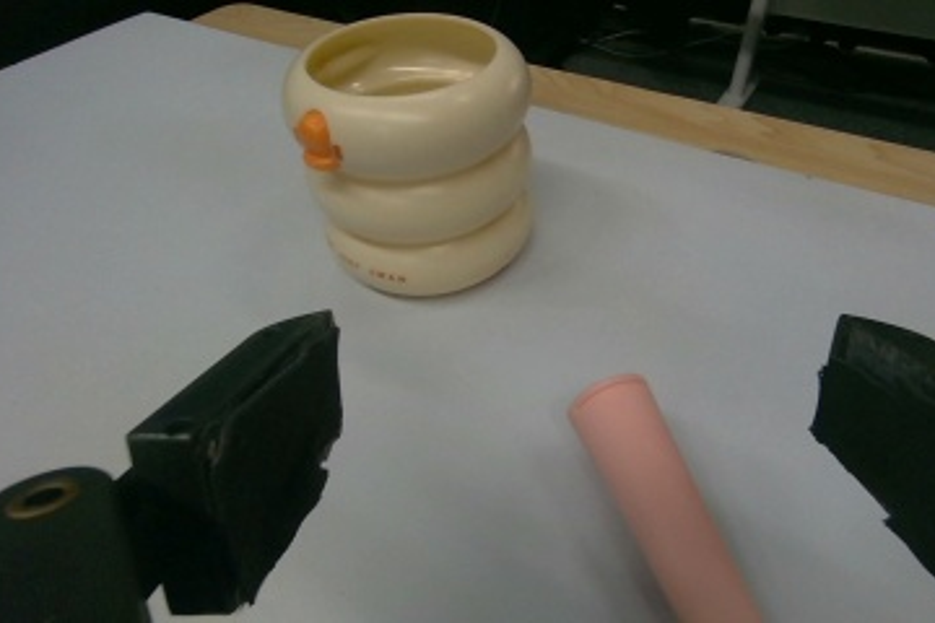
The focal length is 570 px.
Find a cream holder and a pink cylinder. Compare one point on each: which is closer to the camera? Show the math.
Cream holder: at (409, 146), depth ≈ 20.6 cm
Pink cylinder: at (660, 502), depth ≈ 16.9 cm
Depths: 16.9 < 20.6
Answer: pink cylinder
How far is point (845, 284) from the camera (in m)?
0.270
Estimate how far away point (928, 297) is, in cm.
26.2
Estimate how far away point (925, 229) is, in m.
0.295
